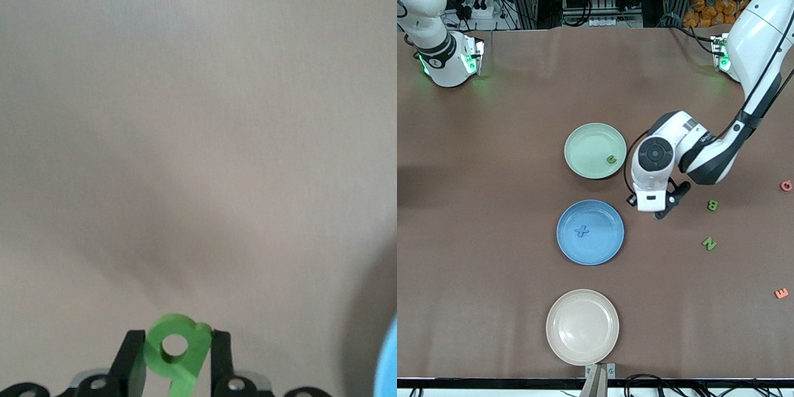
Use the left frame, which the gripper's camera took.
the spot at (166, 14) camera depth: 0.188 m
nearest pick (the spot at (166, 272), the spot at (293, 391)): the spot at (293, 391)
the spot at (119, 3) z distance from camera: 0.190 m
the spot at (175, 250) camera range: 0.205 m
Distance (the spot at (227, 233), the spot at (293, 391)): 0.097 m
